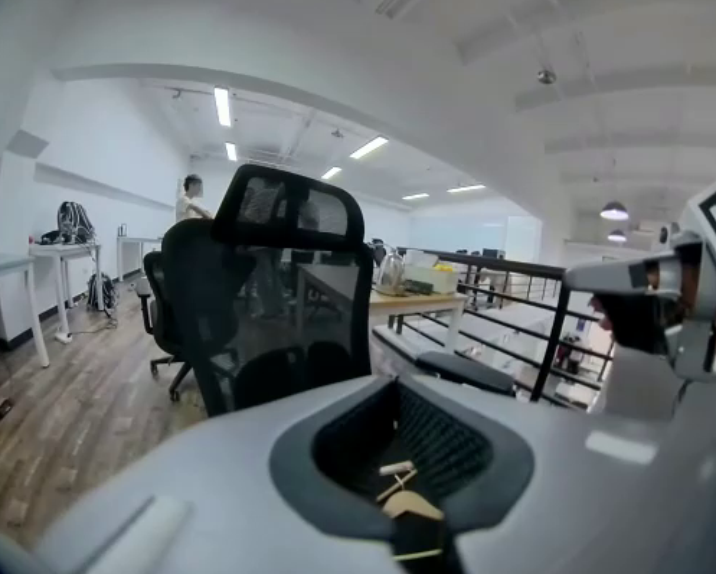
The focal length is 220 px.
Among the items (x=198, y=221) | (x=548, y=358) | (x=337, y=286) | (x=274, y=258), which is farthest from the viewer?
(x=548, y=358)

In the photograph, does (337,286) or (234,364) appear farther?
(337,286)

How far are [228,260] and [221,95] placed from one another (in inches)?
136.71

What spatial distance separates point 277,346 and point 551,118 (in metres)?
4.853

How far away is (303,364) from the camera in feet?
1.703

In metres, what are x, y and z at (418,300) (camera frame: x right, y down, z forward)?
(0.300, 0.071, 1.056)

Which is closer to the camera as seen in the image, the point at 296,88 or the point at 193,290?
the point at 193,290

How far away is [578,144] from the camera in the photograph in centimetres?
233.1

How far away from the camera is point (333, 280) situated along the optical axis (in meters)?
0.578

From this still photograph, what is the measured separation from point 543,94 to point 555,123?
79.3cm

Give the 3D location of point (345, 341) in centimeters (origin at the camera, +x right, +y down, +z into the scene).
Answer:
(-3.7, 14.9, 59.6)

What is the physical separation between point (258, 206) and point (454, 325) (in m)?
1.268

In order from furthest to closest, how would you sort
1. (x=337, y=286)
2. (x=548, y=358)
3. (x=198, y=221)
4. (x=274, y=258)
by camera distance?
(x=548, y=358)
(x=337, y=286)
(x=274, y=258)
(x=198, y=221)

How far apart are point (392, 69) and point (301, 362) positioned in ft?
8.279

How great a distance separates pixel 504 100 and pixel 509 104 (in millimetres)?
154

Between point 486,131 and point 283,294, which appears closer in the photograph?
point 283,294

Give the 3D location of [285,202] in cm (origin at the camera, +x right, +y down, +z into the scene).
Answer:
(-16.6, -18.6, 46.3)

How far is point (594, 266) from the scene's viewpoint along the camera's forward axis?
0.400ft

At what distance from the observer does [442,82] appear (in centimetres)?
176.0

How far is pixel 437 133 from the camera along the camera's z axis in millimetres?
1947

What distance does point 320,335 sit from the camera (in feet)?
1.806

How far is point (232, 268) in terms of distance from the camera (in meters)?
0.416

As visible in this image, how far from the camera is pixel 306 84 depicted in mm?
1299
